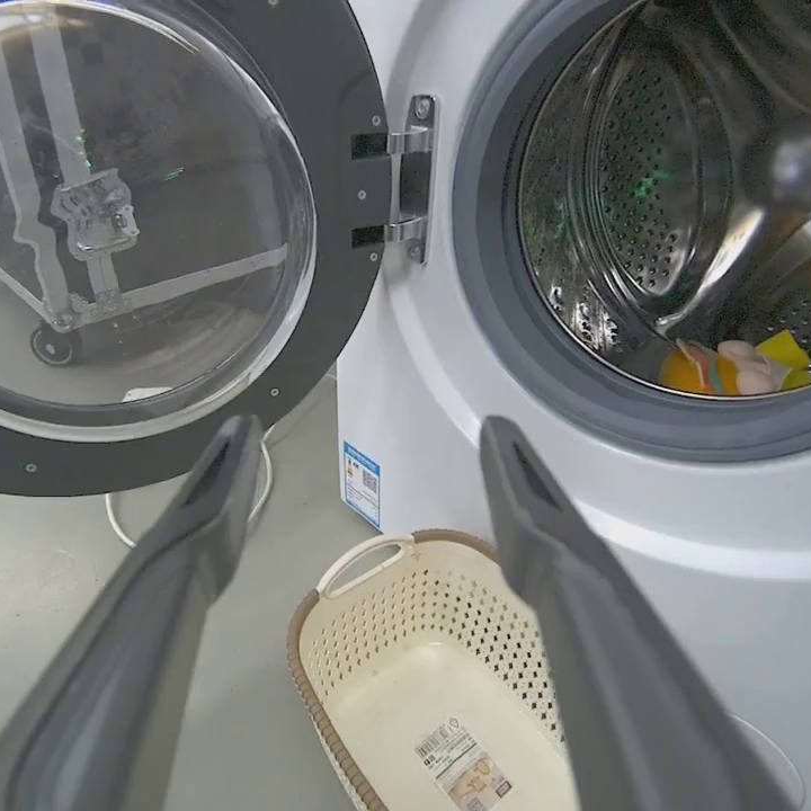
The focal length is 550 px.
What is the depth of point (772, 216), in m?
0.61
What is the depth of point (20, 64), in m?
0.30
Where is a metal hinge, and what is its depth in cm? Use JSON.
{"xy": [409, 144], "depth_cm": 46.2}
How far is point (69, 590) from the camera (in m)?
0.71
